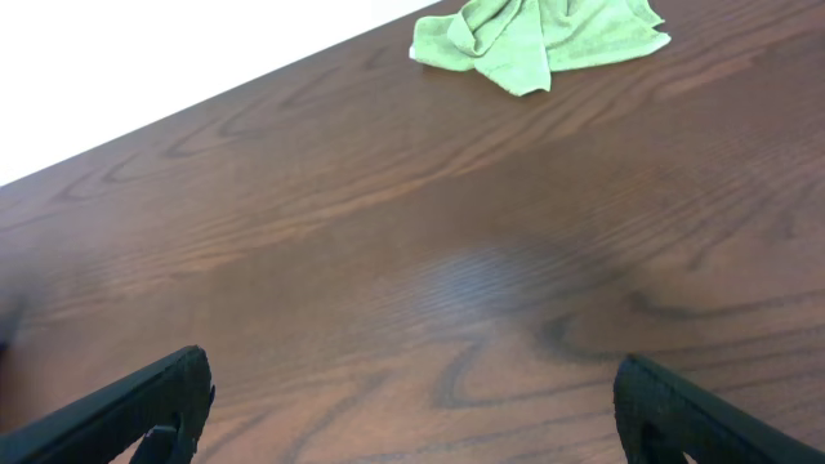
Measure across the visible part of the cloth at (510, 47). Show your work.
Actual span ≈ 29.0 cm
Edge pixels: (413, 47), (661, 47)
Span in pixels = 661 − 413 = 248 px
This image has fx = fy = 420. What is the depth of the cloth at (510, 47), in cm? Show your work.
Depth = focal length × actual span / span in pixels = 420 × 29.0 / 248 = 49.1 cm
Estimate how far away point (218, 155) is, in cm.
59.3
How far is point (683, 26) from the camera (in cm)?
47.0
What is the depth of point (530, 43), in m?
0.481
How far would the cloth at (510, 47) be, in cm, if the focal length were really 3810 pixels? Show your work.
Depth = focal length × actual span / span in pixels = 3810 × 29.0 / 248 = 445.5 cm
